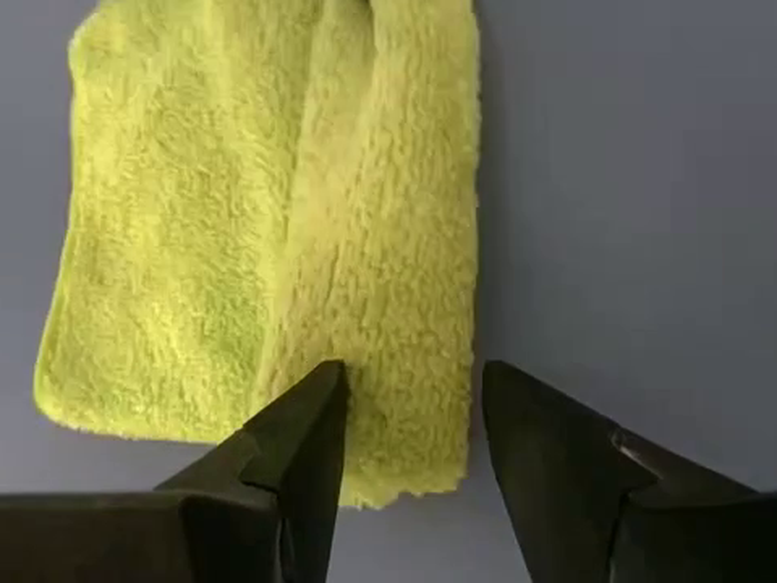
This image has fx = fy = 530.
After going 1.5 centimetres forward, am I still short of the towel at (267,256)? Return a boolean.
true

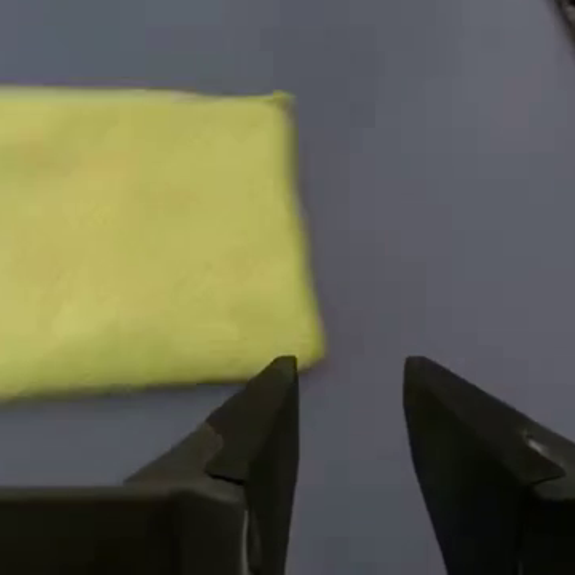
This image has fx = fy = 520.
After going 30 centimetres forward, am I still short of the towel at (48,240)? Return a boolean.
false

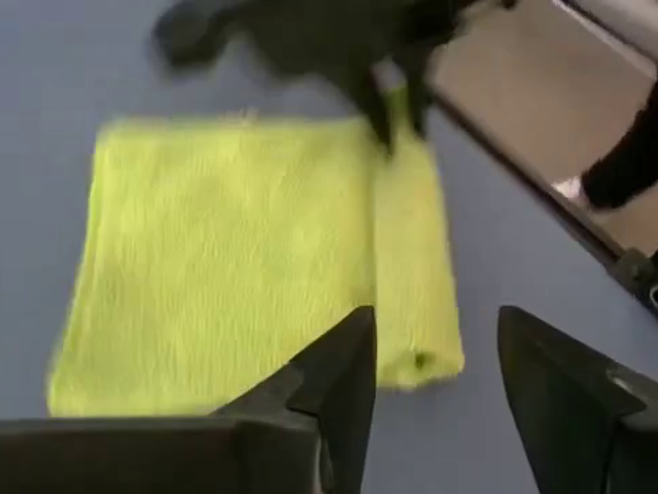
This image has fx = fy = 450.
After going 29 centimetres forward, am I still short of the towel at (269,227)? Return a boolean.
false

